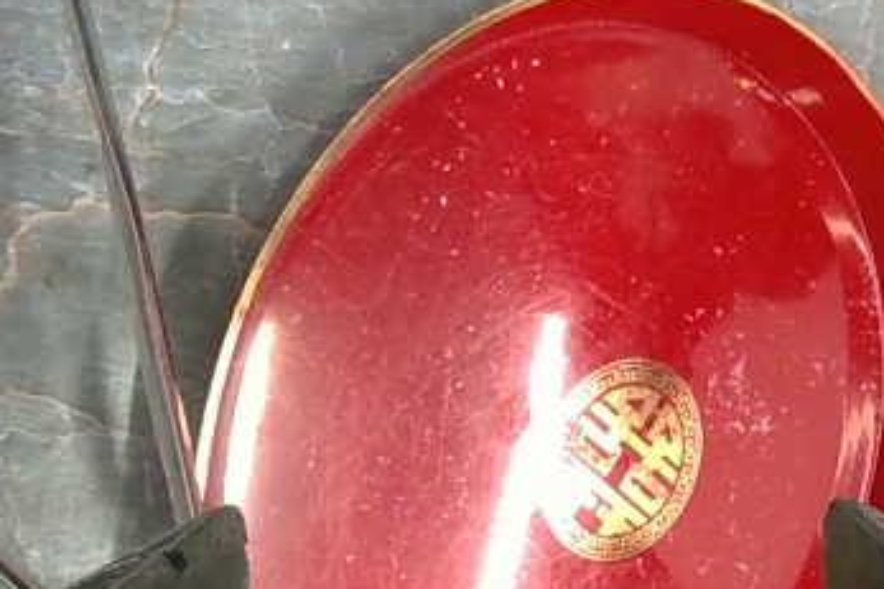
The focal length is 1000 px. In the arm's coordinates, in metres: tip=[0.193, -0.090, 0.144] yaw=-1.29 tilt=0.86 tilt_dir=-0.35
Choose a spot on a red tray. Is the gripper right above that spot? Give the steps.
Red tray: pixel (594, 307)
Spot straight below the gripper: (239, 386)
Offset right in the image ~ 0.115 m
Offset up in the image ~ 0.013 m
Image right, in the arm's axes = (cos(yaw), sin(yaw)) = (cos(-1.29), sin(-1.29)) = (0.277, -0.961)
Image up, in the arm's axes = (-sin(yaw), cos(yaw)) = (0.961, 0.277)
Move = offset right * image right + offset up * image up = 0.115 * (0.277, -0.961) + 0.013 * (0.961, 0.277) = (0.044, -0.107) m
Goal = tip + move = (0.193, -0.090) + (0.044, -0.107) = (0.237, -0.197) m
Distance to move = sqrt(0.044**2 + (-0.107)**2) = 0.116 m
Lined up (within 0.02 m)? 0.116 >= 0.02, so no
